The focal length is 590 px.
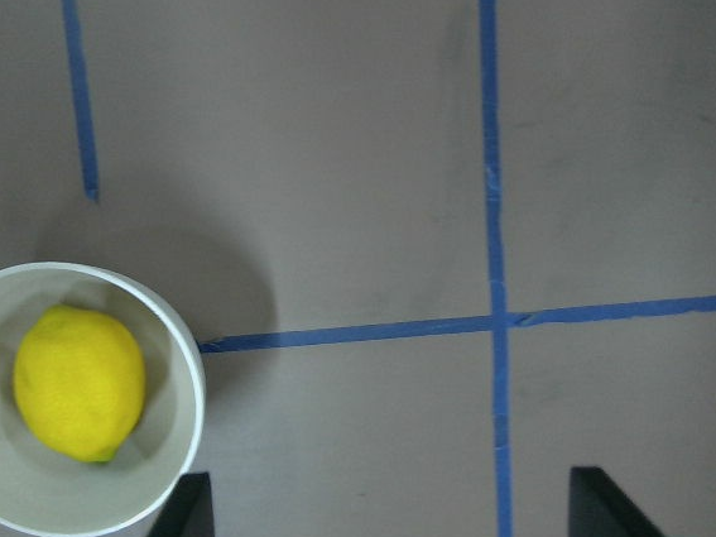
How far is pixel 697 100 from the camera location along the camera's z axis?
357 millimetres

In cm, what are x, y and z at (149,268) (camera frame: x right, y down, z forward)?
(-13.1, 0.0, 36.4)

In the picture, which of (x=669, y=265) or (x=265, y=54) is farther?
(x=669, y=265)

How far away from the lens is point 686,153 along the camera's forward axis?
1.187 feet

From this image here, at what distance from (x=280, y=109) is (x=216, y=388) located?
0.593ft

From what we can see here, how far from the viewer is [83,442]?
0.330 meters

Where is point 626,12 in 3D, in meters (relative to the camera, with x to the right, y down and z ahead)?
(0.157, -0.150, 0.348)

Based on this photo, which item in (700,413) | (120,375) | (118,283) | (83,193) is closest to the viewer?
(118,283)

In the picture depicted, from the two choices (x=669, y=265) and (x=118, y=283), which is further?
(x=669, y=265)

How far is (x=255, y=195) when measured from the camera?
0.358 m

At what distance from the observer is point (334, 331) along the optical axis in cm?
37.2

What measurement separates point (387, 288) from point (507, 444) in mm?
131

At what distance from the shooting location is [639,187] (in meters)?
0.364

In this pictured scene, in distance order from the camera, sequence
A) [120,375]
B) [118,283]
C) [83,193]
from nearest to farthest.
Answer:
[118,283]
[120,375]
[83,193]

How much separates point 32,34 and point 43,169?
78 mm

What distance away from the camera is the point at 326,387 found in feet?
1.239

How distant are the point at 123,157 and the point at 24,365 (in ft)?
0.437

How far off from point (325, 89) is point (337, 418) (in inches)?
8.15

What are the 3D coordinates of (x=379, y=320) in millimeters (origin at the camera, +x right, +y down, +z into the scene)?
(14, 33, 372)

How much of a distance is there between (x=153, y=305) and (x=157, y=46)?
0.515 feet

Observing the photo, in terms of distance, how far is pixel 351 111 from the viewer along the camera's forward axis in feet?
1.153

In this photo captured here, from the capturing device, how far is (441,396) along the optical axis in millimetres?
381

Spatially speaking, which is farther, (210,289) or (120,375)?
(210,289)
